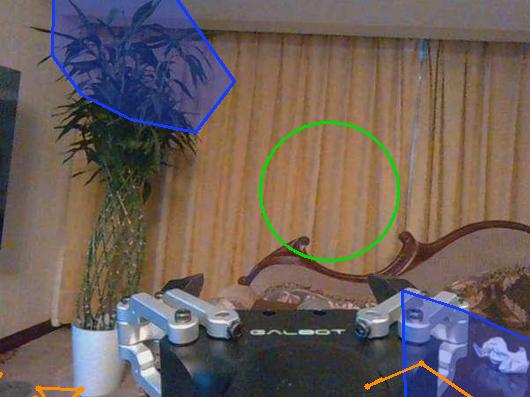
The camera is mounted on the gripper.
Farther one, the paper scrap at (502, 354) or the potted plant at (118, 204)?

The potted plant is the farther one.

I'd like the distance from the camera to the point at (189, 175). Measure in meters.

About 2.54 m from the camera.

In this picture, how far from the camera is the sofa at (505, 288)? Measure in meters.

I'd say 1.54 m.

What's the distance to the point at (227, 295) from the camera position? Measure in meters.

The depth is 1.71 m.

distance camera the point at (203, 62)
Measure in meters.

2.59 m from the camera.

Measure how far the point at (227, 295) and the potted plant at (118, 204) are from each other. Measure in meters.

Just about 0.77 m.

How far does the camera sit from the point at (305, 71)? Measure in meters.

About 2.51 m.

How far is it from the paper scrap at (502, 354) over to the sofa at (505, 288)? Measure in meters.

Roughly 1.30 m.

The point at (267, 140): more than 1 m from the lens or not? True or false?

true

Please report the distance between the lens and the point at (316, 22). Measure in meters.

Its depth is about 2.28 m.

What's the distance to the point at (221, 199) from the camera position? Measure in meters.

It's 2.52 m away.

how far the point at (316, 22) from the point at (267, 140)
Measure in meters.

0.84 m

